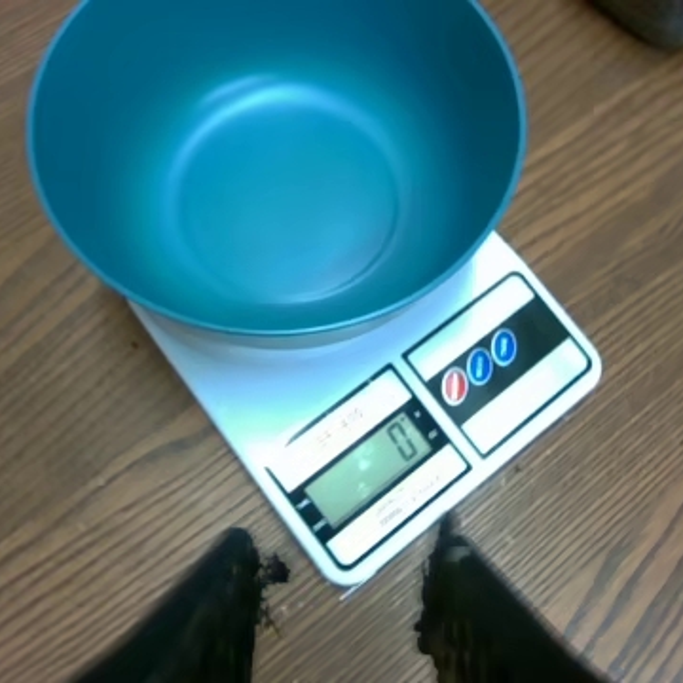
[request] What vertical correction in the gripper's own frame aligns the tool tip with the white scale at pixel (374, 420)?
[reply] 69 mm down
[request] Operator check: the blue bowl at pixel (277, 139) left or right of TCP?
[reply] Left
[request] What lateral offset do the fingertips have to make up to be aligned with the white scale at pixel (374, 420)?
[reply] 9 mm right
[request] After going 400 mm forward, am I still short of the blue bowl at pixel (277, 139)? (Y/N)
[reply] N
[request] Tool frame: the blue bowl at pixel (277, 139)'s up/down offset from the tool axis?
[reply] 33 mm up
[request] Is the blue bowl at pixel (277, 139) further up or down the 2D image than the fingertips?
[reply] Up
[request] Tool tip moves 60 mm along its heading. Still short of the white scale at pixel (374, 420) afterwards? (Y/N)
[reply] Y
